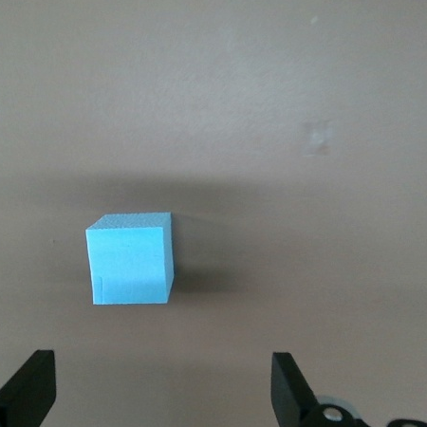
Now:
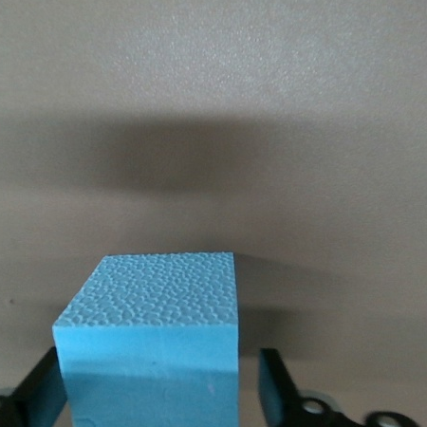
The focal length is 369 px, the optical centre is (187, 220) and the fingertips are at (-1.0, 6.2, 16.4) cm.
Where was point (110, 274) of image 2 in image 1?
[108, 218]
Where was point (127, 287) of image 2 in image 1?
[117, 220]
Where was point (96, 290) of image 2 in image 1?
[102, 222]
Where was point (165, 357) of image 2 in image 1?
[133, 241]
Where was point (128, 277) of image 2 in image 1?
[116, 218]
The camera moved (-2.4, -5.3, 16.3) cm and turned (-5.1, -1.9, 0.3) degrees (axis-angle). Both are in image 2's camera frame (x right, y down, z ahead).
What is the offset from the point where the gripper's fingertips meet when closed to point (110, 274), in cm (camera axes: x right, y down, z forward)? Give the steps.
Same point in image 1: (108, 218)
Lens distortion: small
Without the rotation = (108, 218) rotated by (5.1, 1.9, -0.3) degrees = (120, 186)
Shift in y = 186 - 274 = -88 px
Pixels from centre = 186 - 220 = -34 px
Depth = (focal length * move down - pixels from centre * move ahead) / shift = (369 * (-5.3) - (-34) * 16.3) / (-88) = (-1955.7 - (-554.2)) / (-88) = -1401.5 / (-88) = 15.9 cm
Right of the camera = (x - centre x) * depth / focal length = (110 - 187) * 15.9 / 369 = -3.3 cm
Down from the camera = (y - centre y) * depth / focal length = (274 - 220) * 15.9 / 369 = 2.3 cm
From the fingertips = (right, down, depth) - fingertips = (-3.3, 2.3, 15.9) - (-1.0, 6.2, 16.4) = (-2.3, -3.9, -0.5) cm
Between the fingers? no
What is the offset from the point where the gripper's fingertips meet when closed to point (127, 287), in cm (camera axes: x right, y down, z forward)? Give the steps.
Same point in image 1: (117, 220)
Lens distortion: small
Without the rotation = (117, 220) rotated by (5.1, 1.9, -0.3) degrees = (129, 187)
Shift in y = 187 - 287 = -100 px
Pixels from centre = 187 - 220 = -33 px
Depth = (focal length * move down - pixels from centre * move ahead) / shift = (369 * (-5.3) - (-33) * 16.3) / (-100) = (-1955.7 - (-537.9)) / (-100) = -1417.8 / (-100) = 14.2 cm
Right of the camera = (x - centre x) * depth / focal length = (127 - 187) * 14.2 / 369 = -2.3 cm
Down from the camera = (y - centre y) * depth / focal length = (287 - 220) * 14.2 / 369 = 2.6 cm
From the fingertips = (right, down, depth) - fingertips = (-2.3, 2.6, 14.2) - (-1.0, 6.2, 16.4) = (-1.3, -3.6, -2.2) cm
Between the fingers? no
